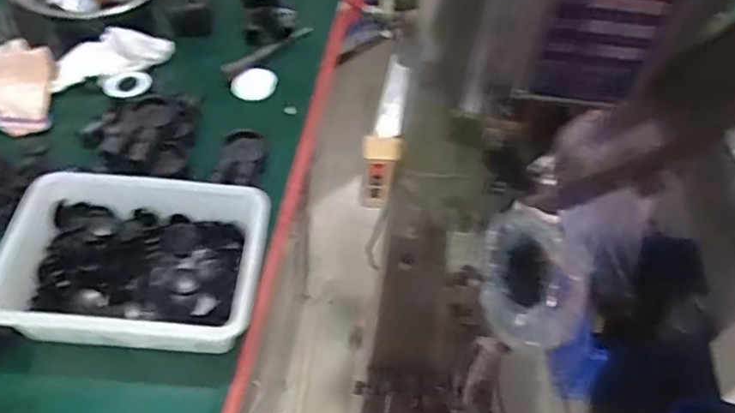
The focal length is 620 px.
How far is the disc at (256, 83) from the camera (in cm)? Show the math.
Edge pixels: (230, 84), (277, 84)
Real size ≈ 6.3 cm
Apparent size = 277 - 230 = 47 px
Depth = focal length · real size / apparent size = 620 · 6.3 / 47 = 83.1 cm
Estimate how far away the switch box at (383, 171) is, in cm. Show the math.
Edge pixels: (383, 137), (376, 208)
Real size ≈ 10.6 cm
Apparent size = √((383 - 376)² + (208 - 137)²) = 71 px
Depth = focal length · real size / apparent size = 620 · 10.6 / 71 = 92.6 cm
